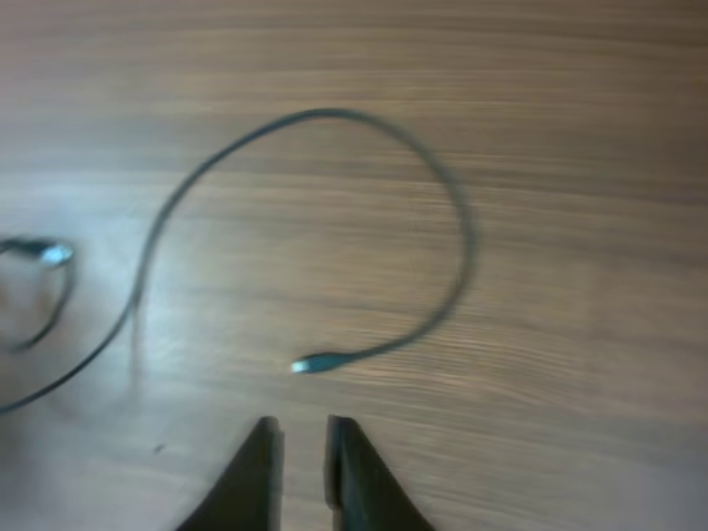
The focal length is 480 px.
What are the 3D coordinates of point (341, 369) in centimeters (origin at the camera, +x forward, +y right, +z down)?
(33.9, -1.0, 7.3)

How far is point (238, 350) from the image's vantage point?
0.348 metres

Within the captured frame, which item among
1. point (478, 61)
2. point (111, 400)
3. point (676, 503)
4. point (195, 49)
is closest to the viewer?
point (676, 503)

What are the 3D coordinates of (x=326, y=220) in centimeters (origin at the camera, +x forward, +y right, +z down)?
(36.3, -2.2, -3.4)

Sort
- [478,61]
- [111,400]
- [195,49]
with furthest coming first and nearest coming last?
[195,49] > [478,61] > [111,400]

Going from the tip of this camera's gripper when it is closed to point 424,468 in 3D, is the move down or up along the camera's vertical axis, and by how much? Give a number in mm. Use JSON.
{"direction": "down", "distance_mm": 99}

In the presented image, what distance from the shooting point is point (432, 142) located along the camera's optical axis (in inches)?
14.54

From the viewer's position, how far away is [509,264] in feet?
1.131

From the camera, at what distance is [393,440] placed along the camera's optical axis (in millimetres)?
326

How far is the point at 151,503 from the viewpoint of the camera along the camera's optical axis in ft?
1.081

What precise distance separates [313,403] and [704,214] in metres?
0.294

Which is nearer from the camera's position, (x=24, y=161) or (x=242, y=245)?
(x=242, y=245)

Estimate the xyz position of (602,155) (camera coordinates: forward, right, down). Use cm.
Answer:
(35.6, 17.6, -7.8)

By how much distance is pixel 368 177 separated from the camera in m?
0.368

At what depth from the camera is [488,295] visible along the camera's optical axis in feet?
1.120

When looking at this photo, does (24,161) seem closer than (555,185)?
No

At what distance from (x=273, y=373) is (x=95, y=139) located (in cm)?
25.9

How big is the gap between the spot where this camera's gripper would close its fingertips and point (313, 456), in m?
0.253

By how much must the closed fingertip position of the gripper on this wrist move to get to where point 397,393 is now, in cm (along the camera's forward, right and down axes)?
(23.8, 3.8, 5.3)

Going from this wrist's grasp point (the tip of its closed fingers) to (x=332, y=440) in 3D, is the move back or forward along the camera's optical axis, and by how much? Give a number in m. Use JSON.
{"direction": "forward", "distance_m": 0.235}

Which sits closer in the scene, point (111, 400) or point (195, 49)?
point (111, 400)

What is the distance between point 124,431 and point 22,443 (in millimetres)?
86

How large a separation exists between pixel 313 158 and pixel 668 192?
0.251m

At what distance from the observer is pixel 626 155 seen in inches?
13.96

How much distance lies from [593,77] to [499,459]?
0.926 feet

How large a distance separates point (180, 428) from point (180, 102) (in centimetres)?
26.7

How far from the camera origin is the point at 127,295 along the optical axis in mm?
364
